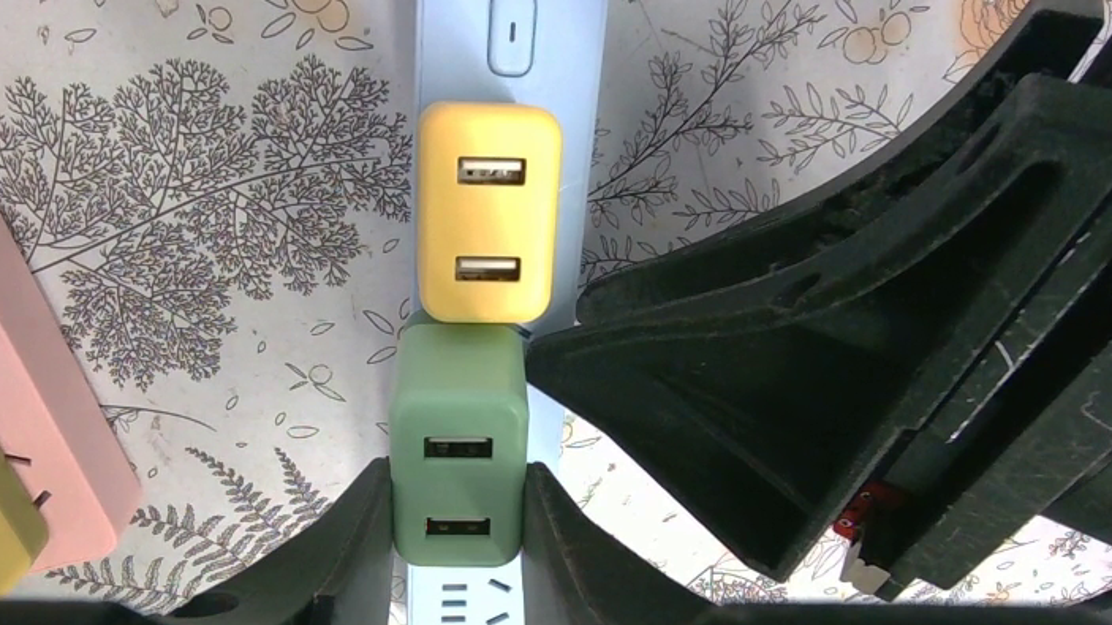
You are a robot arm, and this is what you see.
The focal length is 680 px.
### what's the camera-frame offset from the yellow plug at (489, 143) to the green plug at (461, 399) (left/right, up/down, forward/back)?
0.5 centimetres left / 4.5 centimetres down / 0.0 centimetres back.

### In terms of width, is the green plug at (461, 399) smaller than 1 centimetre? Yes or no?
No.

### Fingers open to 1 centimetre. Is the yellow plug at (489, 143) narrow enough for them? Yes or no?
No.

